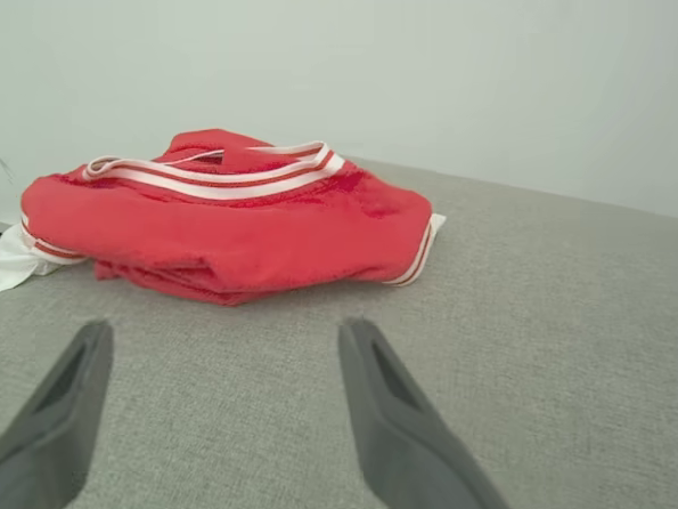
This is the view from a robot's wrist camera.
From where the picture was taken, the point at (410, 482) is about 0.08 m away.
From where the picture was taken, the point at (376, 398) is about 0.09 m away.
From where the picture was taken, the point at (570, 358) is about 0.29 m away.
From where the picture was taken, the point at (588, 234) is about 0.43 m away.
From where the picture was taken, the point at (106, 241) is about 0.29 m away.
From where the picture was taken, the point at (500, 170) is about 0.71 m away.
